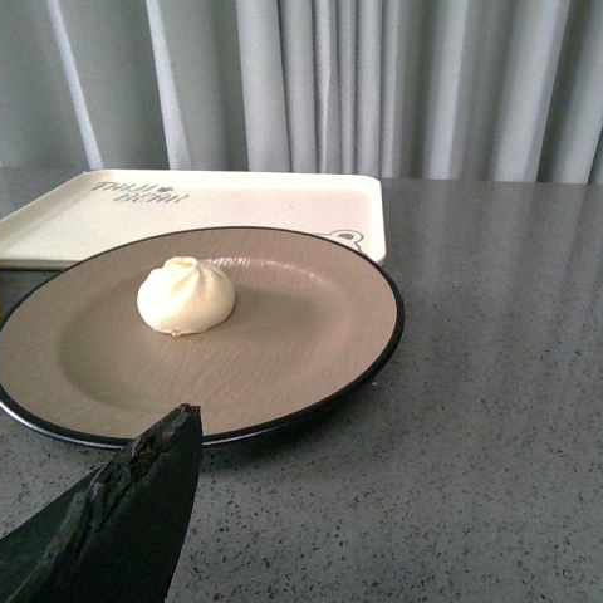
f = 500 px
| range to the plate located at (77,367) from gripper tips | 225 mm |
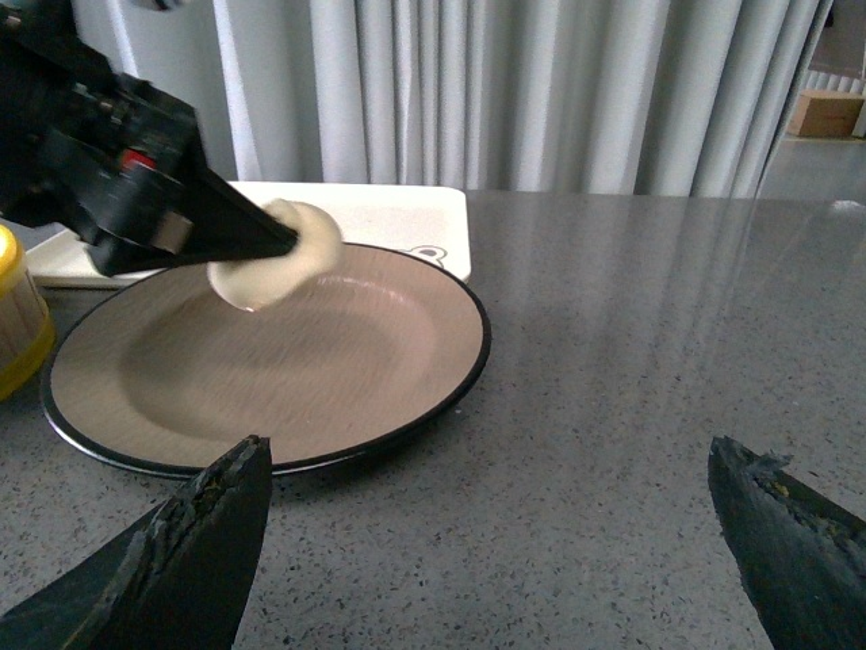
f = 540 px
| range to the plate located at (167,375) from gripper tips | 241 mm |
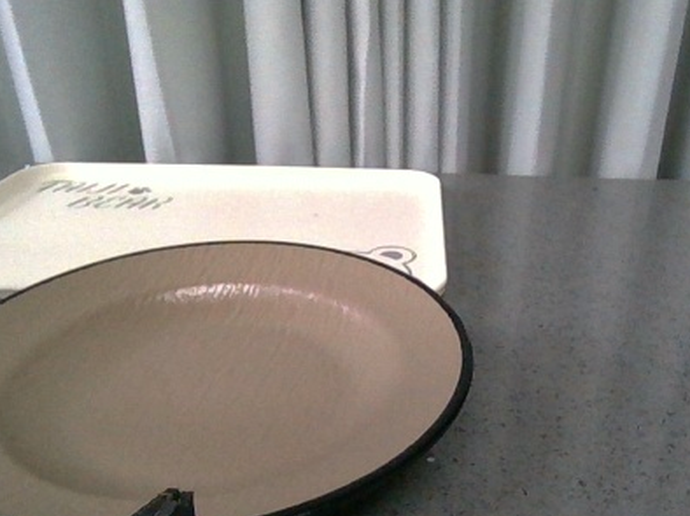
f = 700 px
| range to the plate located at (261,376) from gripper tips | 231 mm |
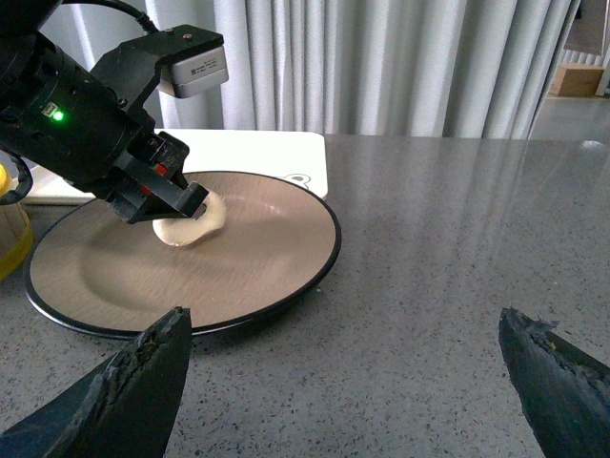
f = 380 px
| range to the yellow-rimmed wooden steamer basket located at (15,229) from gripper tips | 349 mm |
